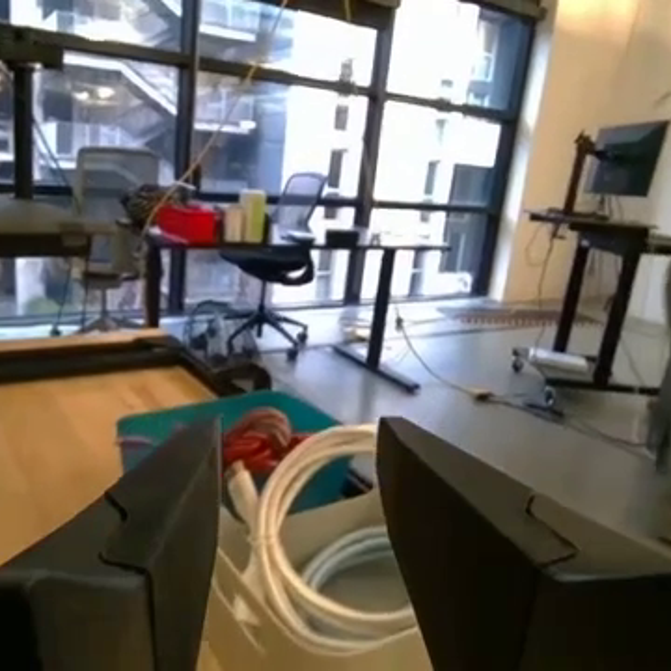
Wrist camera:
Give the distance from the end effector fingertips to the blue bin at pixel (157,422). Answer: about 435mm
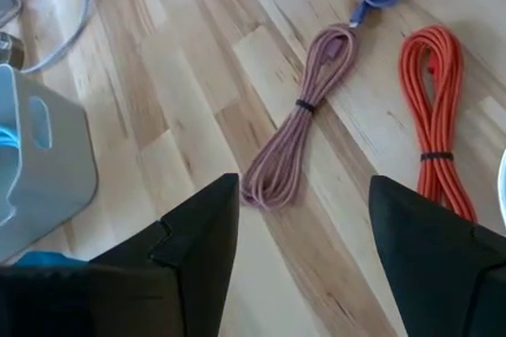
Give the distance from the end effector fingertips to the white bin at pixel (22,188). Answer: about 281mm
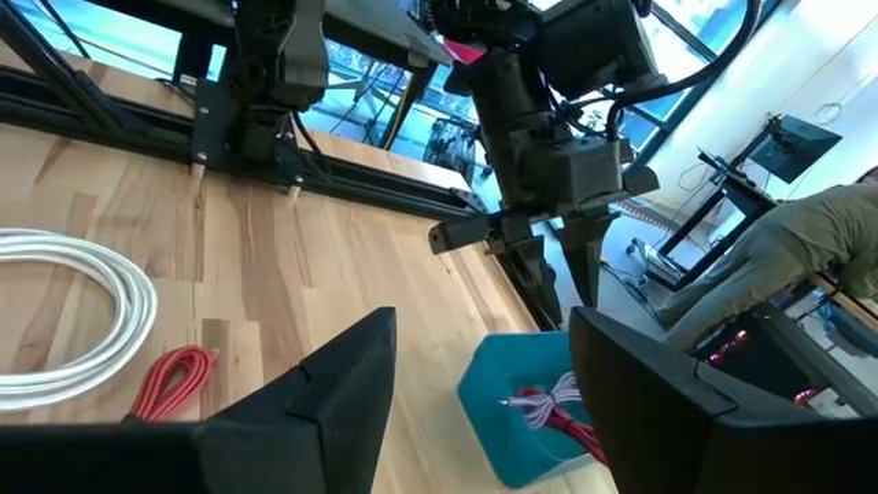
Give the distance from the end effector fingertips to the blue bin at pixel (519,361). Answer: about 386mm
